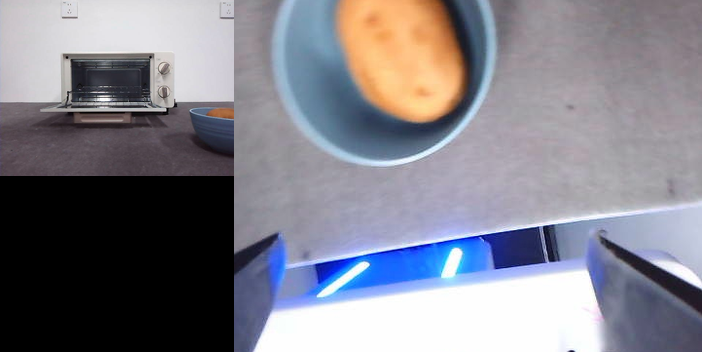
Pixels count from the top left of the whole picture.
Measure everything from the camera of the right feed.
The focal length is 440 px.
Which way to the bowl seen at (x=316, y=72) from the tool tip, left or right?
left
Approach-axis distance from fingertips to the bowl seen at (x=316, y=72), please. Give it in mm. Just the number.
152
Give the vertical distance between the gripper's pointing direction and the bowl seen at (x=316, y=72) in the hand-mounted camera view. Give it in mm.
26 up
